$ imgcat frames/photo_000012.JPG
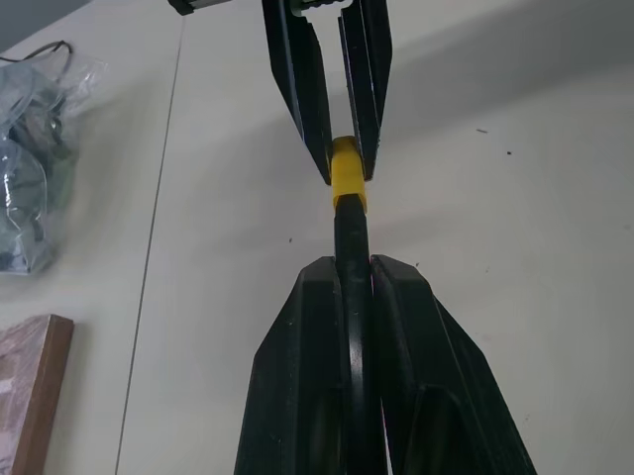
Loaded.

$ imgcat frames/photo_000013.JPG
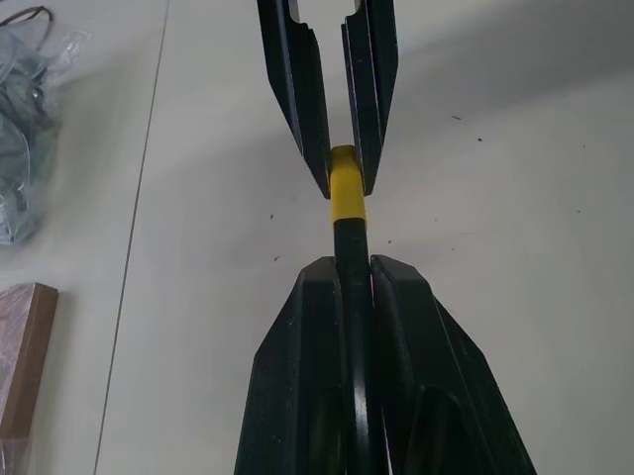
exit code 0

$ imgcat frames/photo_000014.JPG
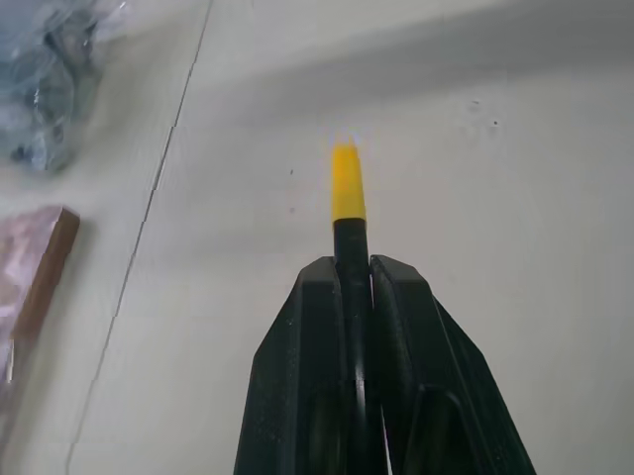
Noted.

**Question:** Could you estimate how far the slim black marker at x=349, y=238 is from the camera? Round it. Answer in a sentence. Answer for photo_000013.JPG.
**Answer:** In camera coordinates, the slim black marker at x=349, y=238 has a depth of 10 cm.

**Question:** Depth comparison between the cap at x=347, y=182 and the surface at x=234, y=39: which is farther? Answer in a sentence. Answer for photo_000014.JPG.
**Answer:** Between the cap at x=347, y=182 and the surface at x=234, y=39, the more distant from the lens is the surface at x=234, y=39.

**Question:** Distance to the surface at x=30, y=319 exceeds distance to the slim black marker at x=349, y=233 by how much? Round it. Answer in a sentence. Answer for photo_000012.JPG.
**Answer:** The surface at x=30, y=319 is more remote from the camera than the slim black marker at x=349, y=233 by 15 cm.

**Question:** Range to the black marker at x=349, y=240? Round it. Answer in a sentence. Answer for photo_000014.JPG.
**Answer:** In camera coordinates, the black marker at x=349, y=240 has a depth of 10 cm.

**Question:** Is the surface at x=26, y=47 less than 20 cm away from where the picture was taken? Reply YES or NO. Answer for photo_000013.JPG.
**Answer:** NO

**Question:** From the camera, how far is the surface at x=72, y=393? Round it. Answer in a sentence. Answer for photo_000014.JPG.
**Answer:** The z-distance from the camera to the surface at x=72, y=393 is 21 cm.

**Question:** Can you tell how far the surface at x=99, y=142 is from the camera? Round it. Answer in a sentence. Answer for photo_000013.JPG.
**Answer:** The surface at x=99, y=142 has a depth from the camera of 32 cm.

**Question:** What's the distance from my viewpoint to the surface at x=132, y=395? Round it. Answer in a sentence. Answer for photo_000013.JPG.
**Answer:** The estimated depth of the surface at x=132, y=395 from the camera is 21 cm.

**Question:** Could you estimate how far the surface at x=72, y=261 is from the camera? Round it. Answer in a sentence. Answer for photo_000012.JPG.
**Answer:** The z-distance from the camera to the surface at x=72, y=261 is 28 cm.

